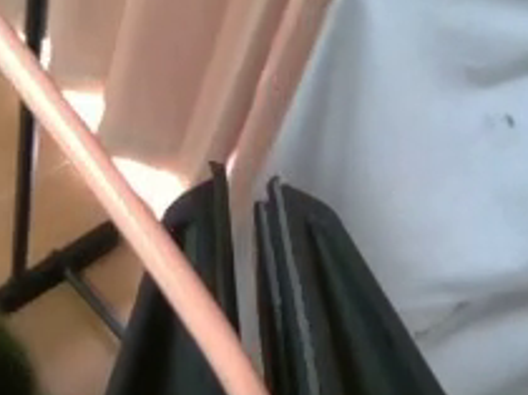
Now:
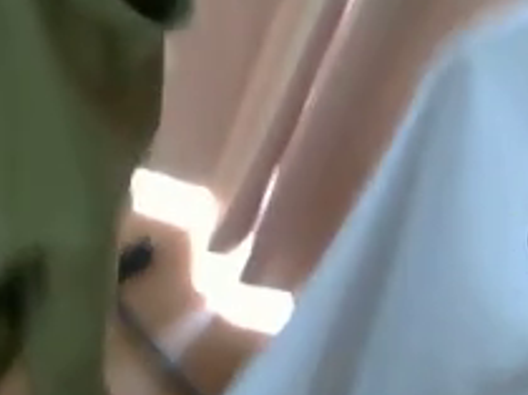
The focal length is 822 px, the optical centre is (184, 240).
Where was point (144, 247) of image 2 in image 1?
hidden
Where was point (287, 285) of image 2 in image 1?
hidden
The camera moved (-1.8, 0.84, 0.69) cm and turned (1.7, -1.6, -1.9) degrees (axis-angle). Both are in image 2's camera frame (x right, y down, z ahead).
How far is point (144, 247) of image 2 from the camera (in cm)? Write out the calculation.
In image 1: hidden, so can't triangulate
Depth ~ 119.2 cm
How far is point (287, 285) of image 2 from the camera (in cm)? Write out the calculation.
In image 1: hidden, so can't triangulate
Depth ~ 116.5 cm
